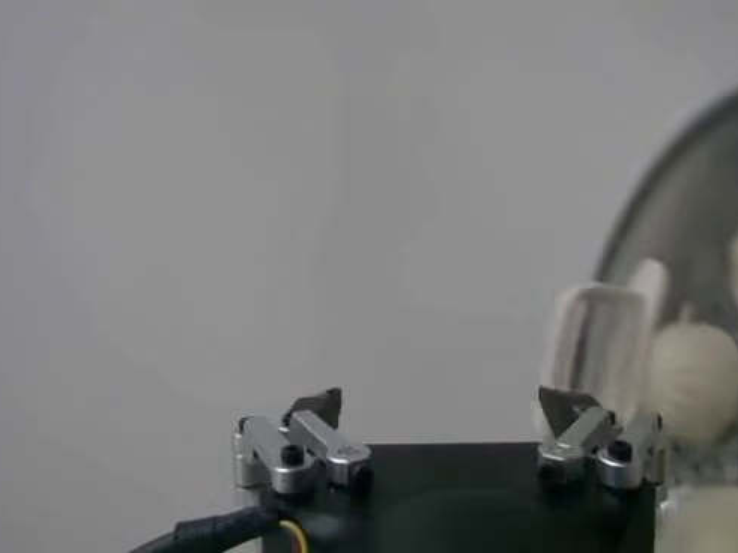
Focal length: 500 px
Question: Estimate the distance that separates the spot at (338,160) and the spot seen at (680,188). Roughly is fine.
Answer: 38 cm

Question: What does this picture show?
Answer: An open black and silver gripper is seen over a plain pale grey surface, with a round grey container holding rounded off-white items partly in view on the right.

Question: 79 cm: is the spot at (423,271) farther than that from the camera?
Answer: No

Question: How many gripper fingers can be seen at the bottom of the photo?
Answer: Two

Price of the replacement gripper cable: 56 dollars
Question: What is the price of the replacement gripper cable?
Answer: 56 dollars

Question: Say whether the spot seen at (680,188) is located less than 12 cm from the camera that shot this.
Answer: No

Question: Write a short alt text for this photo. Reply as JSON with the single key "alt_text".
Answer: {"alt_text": "An open robot gripper above a plain pale surface, with rounded off-white items in a round grey container at the right edge"}

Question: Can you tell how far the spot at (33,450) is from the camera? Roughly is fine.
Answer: 63 cm

